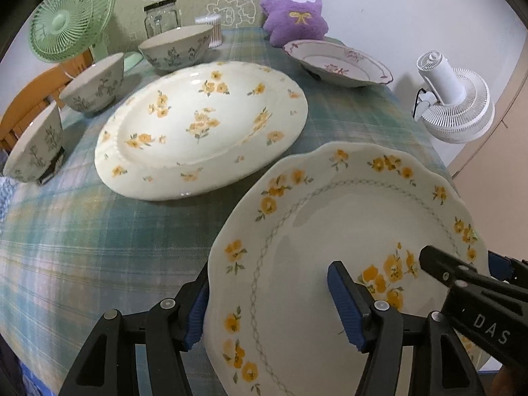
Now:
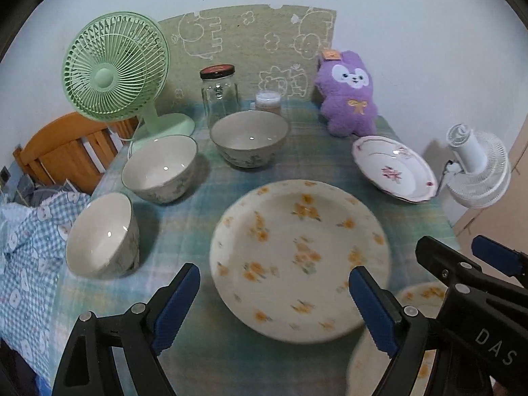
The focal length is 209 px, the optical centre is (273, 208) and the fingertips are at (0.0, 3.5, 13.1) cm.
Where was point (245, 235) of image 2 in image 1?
[143, 111]
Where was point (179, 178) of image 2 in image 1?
[100, 78]
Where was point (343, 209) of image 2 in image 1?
[255, 77]
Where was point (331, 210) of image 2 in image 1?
[241, 81]
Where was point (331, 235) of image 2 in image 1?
[238, 103]
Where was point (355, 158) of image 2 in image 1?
[290, 53]
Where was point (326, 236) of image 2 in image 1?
[231, 105]
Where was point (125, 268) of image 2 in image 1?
[43, 165]
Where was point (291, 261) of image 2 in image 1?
[185, 130]
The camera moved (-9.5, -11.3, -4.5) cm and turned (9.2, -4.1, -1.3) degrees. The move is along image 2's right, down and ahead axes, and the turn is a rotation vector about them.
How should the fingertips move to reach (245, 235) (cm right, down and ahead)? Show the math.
Same point in image 1: (143, 111)
Lens distortion: too large to triangulate
Estimated depth ~ 24.9 cm
Right of the camera = (x - centre x) * depth / focal length = (245 - 273) * 24.9 / 209 = -3.3 cm
Down from the camera = (y - centre y) * depth / focal length = (235 - 208) * 24.9 / 209 = 3.2 cm
From the fingertips = (right, down, depth) - fingertips = (-3.3, 3.2, 24.9) - (0.0, 3.5, 13.1) = (-3.3, -0.3, 11.8) cm
Between the fingers? no
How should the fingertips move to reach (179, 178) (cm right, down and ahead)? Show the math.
Same point in image 1: (100, 78)
Lens distortion: too large to triangulate
Estimated depth ~ 25.0 cm
Right of the camera ~ -12.1 cm
Down from the camera ~ -4.0 cm
From the fingertips = (right, down, depth) - fingertips = (-12.1, -4.0, 25.0) - (0.0, 3.5, 13.1) = (-12.1, -7.5, 11.9) cm
Between the fingers? no
